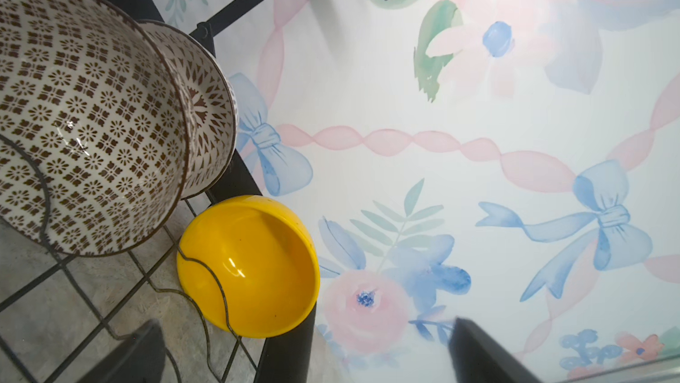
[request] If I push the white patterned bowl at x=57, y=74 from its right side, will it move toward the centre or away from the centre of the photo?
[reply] Away from the centre.
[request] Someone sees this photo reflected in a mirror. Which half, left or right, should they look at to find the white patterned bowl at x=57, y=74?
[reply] Right.
